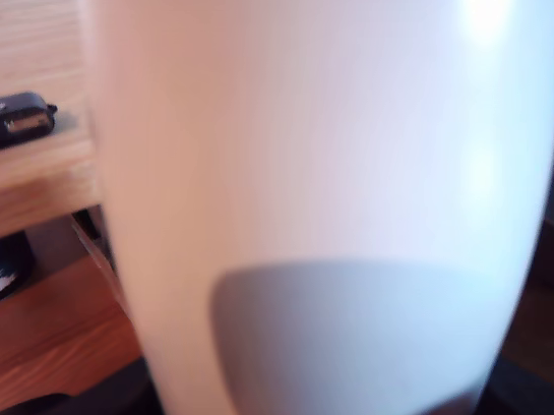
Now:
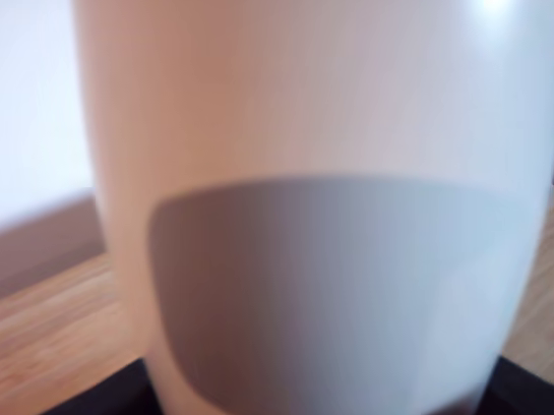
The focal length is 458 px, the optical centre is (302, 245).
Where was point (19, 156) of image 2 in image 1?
out of view
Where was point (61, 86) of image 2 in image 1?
out of view
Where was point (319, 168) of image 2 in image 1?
out of view
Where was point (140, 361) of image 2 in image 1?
on the gripper
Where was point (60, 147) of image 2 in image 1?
out of view
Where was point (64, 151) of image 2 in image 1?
out of view
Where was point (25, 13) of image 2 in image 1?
out of view
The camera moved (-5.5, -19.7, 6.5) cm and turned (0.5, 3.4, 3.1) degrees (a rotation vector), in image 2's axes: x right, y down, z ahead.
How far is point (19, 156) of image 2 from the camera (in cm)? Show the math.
In image 1: out of view, so can't triangulate
Depth ≈ 35.4 cm
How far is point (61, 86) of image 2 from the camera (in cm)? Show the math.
In image 1: out of view, so can't triangulate
Depth ≈ 34.8 cm
